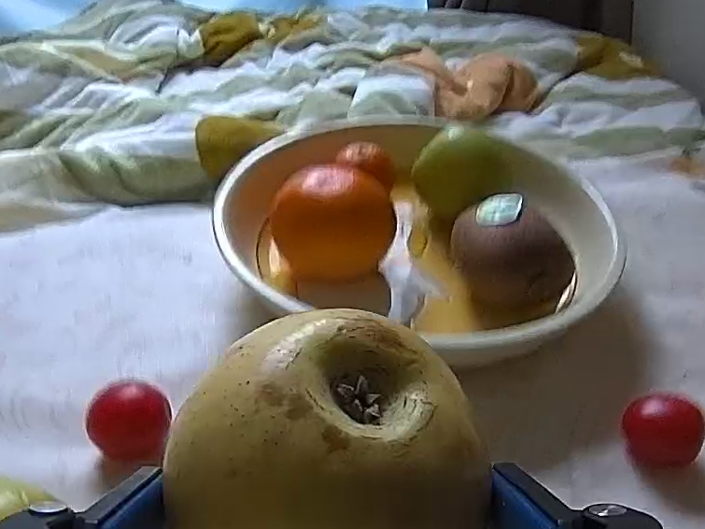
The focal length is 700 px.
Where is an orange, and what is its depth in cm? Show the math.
Position in the image: (330, 213)
Opposite edges: (270, 223), (396, 223)
Size in the image = 396 - 270 = 126 px
Physical size ≈ 5.5 cm
Distance = focal length × physical size / size in the image = 700 × 5.5 / 126 = 30.6 cm
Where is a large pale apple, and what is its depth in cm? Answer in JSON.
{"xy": [325, 487], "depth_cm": 10.8}
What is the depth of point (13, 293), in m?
0.322
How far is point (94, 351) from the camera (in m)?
0.291
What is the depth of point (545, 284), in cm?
28.1
